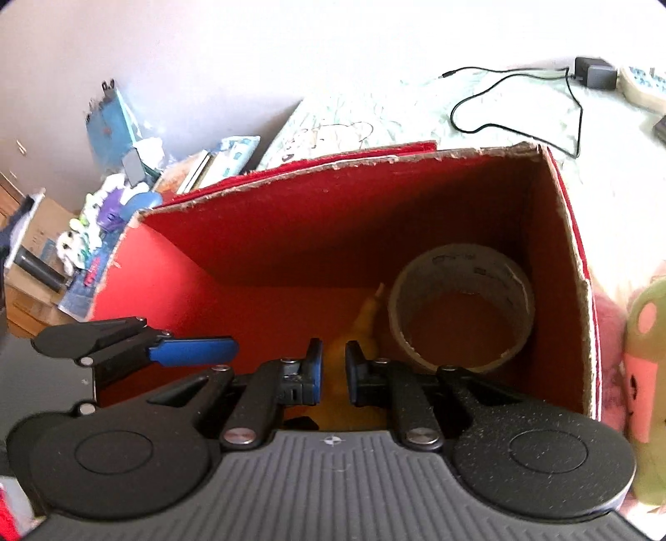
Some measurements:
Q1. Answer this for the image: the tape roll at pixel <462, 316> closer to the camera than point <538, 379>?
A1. nope

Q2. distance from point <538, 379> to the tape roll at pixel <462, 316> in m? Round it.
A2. 0.09m

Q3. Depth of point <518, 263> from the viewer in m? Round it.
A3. 0.17m

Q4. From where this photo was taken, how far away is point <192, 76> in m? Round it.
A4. 0.52m

